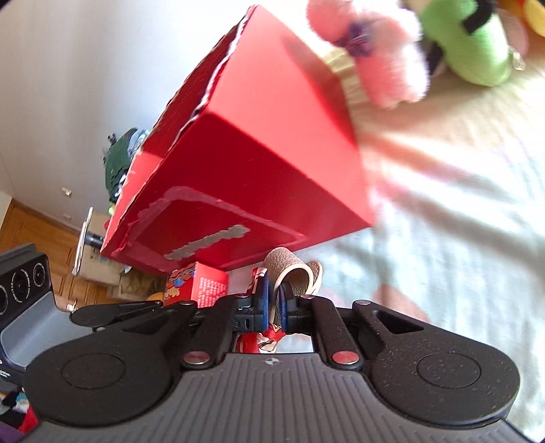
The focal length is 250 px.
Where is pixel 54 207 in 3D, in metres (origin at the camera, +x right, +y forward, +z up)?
(-1.650, 1.386, 0.106)

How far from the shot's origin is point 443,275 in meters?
0.11

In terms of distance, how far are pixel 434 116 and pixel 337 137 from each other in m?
0.07

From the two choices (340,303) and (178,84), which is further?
(178,84)

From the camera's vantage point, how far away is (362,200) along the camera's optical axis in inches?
6.36

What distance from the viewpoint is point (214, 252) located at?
0.714ft

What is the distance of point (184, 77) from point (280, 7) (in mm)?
345

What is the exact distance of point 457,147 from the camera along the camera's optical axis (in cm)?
12.4

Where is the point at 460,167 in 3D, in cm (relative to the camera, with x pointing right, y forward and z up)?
(11.3, 12.0, 3.2)

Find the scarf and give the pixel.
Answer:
(269,339)

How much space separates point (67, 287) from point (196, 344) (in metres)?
2.25

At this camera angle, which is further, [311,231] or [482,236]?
[311,231]

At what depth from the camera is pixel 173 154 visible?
113 mm

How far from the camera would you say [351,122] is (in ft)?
0.67

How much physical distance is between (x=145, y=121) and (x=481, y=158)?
937 mm

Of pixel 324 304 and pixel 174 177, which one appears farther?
pixel 174 177

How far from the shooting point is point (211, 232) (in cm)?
18.4

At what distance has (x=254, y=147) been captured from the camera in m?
0.11
